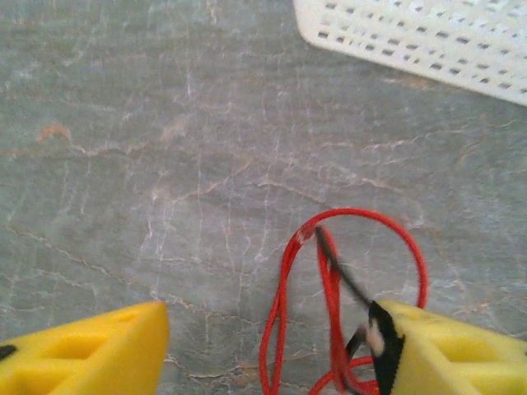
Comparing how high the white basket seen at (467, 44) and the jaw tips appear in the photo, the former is higher.
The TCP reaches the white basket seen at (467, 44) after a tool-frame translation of 0.109 m to the right, 0.071 m up and 0.125 m forward.
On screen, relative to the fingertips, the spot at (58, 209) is higher.
